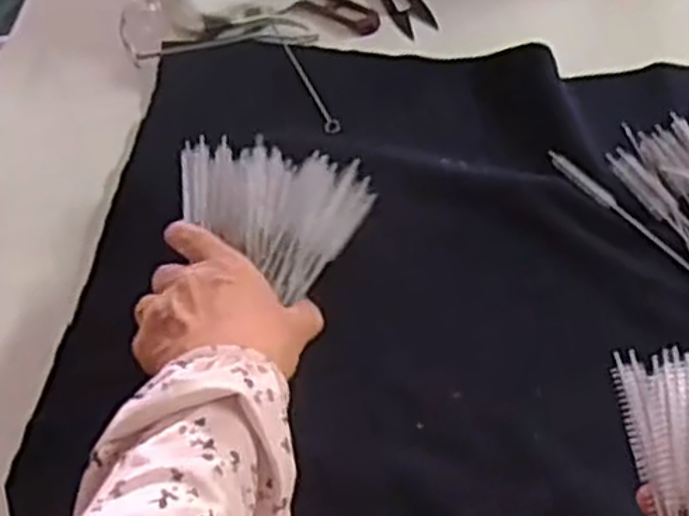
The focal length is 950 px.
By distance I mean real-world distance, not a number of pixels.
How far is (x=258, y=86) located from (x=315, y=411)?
10.50 inches

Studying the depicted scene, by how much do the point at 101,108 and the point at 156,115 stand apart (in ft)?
0.14

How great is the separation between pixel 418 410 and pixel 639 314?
13.4 centimetres

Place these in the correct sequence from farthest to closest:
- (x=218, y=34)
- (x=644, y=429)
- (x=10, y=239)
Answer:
(x=218, y=34)
(x=10, y=239)
(x=644, y=429)

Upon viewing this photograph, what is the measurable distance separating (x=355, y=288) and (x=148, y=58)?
258 millimetres

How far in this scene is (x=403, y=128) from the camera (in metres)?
0.64

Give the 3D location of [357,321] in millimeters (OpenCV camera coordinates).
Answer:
(8, 36, 552)

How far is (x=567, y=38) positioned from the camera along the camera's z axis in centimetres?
68.4

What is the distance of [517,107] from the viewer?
62.3 centimetres

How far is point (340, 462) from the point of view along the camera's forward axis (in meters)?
0.51

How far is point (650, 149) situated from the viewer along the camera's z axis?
0.58 metres

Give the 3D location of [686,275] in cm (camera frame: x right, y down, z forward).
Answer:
(19.5, 1.0, 53.3)

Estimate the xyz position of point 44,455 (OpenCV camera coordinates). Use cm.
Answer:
(-16.7, 10.9, 55.4)

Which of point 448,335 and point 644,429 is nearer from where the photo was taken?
point 644,429

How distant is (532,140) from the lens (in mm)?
606

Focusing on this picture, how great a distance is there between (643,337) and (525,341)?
0.213ft

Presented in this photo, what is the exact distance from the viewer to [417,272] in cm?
56.7

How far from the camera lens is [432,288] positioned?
56.1 centimetres

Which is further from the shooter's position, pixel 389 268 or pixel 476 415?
pixel 389 268

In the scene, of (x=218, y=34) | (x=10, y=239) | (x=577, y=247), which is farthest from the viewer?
(x=218, y=34)

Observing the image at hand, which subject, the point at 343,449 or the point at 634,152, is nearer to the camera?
the point at 343,449

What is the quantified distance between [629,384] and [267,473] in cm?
16.6

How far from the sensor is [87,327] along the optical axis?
0.59 m
